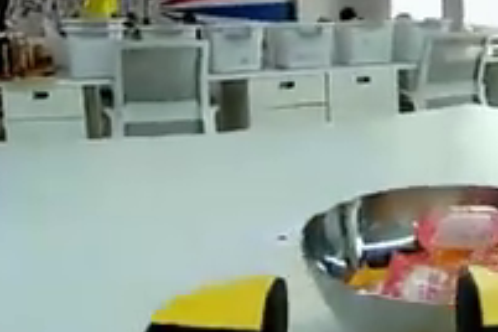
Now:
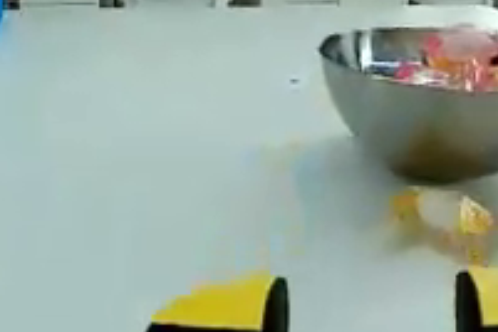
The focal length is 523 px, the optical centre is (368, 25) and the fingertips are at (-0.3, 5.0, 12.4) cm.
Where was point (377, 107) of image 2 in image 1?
[368, 317]
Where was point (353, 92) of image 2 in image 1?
[342, 296]
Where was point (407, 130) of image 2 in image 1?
out of view
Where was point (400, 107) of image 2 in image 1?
[394, 314]
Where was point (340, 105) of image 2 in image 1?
[330, 302]
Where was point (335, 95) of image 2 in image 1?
[324, 293]
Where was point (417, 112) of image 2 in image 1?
[412, 321]
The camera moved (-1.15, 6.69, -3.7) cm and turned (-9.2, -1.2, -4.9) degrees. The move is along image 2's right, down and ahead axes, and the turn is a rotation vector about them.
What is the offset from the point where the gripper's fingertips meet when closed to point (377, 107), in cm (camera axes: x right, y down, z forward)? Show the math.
Same point in image 1: (368, 317)
Lens distortion: too large to triangulate
Depth ~ 31.4 cm
Right of the camera = (x - centre x) * depth / focal length = (377 - 368) * 31.4 / 523 = 0.5 cm
Down from the camera = (y - centre y) * depth / focal length = (107 - 25) * 31.4 / 523 = 4.9 cm
Offset = (right, down, depth) - fingertips = (0.5, 4.9, 31.4) - (-0.3, 5.0, 12.4) = (0.8, -0.1, 19.0) cm
Would closing now pinch that exact spot? no
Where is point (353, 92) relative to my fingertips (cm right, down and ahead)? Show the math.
Same point in image 1: (342, 296)
Lens distortion: too large to triangulate
Depth ~ 32.4 cm
Right of the camera = (x - centre x) * depth / focal length = (353 - 368) * 32.4 / 523 = -0.9 cm
Down from the camera = (y - centre y) * depth / focal length = (92 - 25) * 32.4 / 523 = 4.2 cm
Offset = (right, down, depth) - fingertips = (-0.9, 4.2, 32.4) - (-0.3, 5.0, 12.4) = (-0.6, -0.8, 20.0) cm
Would closing now pinch that exact spot? no
